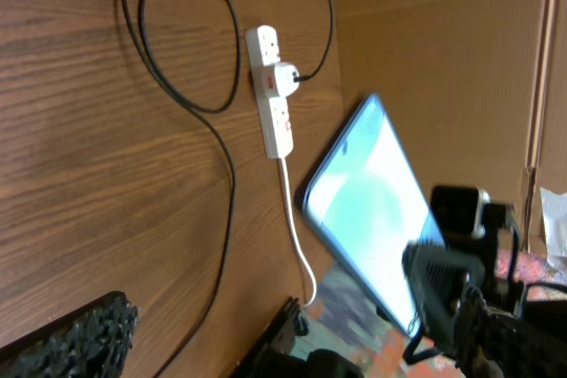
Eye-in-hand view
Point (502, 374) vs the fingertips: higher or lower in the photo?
lower
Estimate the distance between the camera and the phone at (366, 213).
17.8 centimeters
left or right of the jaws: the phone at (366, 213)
right
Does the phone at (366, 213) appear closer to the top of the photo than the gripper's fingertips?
yes
